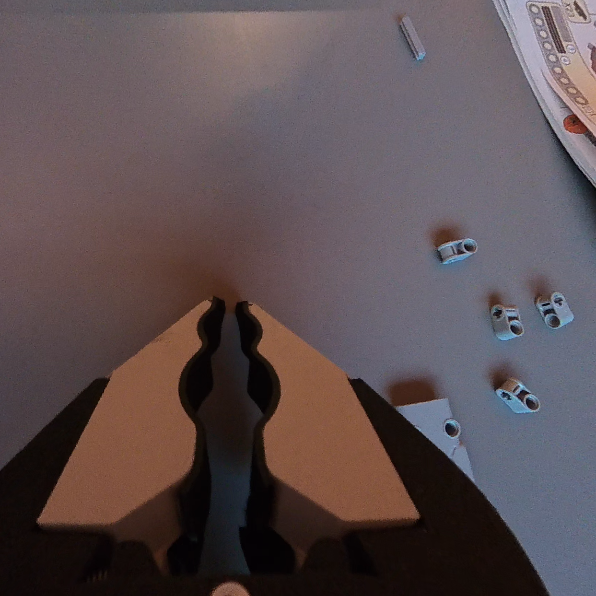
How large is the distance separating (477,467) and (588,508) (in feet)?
0.168

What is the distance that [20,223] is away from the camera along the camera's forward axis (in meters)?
0.137

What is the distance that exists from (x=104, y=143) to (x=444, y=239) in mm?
157

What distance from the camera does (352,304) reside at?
171 mm

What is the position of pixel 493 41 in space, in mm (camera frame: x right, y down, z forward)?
(102, -137, 250)

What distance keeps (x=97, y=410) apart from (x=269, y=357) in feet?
0.145

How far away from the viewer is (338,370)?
100 mm

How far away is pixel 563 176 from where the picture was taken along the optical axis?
23.2cm

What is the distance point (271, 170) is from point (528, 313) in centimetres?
13.5

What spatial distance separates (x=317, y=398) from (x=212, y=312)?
4.9 cm

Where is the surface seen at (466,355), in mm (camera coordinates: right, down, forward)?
(71, 27, 180)

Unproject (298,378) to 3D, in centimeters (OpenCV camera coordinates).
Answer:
(-0.1, 2.1, 9.5)

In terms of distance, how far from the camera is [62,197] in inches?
5.75

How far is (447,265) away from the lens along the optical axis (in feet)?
0.631

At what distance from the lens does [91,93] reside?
0.540ft

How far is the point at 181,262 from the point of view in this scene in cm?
15.3

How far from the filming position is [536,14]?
26.4 cm
